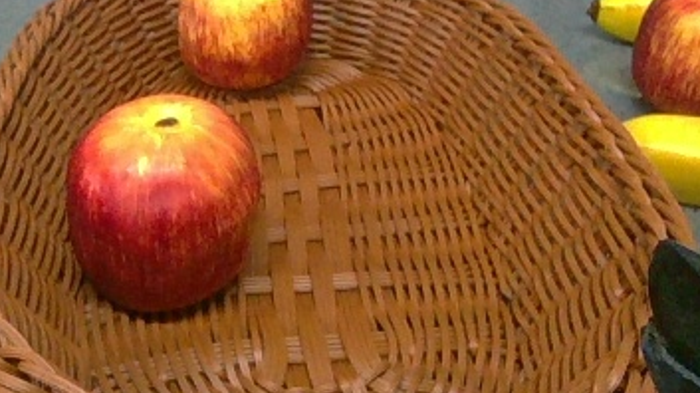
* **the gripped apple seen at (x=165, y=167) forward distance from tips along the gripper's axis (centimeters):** 13.3
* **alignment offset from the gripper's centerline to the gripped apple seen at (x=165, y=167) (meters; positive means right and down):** [-0.031, 0.081]
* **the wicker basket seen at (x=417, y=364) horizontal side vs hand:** right
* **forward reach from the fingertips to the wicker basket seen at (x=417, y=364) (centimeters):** 10.3
